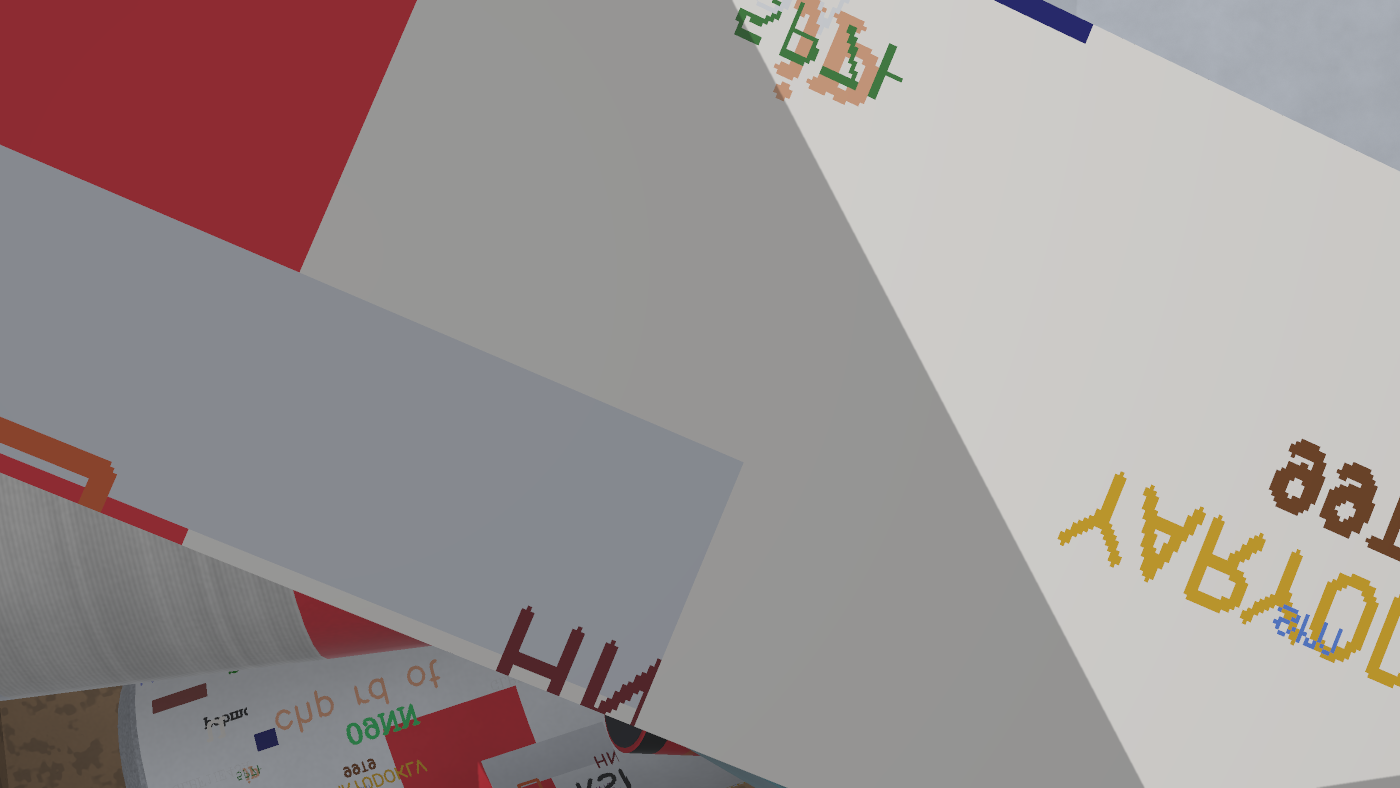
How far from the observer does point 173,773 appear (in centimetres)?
35.0

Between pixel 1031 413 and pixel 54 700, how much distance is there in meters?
0.331

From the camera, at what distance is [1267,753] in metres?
0.181

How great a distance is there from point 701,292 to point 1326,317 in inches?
2.01

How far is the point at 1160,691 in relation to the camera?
179 millimetres

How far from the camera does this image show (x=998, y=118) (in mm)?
176

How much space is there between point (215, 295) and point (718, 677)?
0.047 metres

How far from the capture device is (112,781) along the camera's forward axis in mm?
467

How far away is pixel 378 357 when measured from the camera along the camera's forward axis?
16.7 centimetres

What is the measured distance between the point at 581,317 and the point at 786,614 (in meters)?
0.028

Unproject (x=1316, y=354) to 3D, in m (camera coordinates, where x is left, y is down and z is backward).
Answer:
(-0.049, -0.003, -0.181)

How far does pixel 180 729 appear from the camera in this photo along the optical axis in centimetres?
35.2

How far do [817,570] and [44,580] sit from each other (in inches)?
6.03

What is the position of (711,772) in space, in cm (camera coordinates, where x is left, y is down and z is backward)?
(-0.2, 5.9, -35.4)

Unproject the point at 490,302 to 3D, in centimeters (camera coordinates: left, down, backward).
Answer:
(1.6, -0.7, -16.9)

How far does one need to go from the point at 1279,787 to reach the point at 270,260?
8.9 centimetres

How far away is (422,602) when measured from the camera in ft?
0.551

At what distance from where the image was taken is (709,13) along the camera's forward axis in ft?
0.564
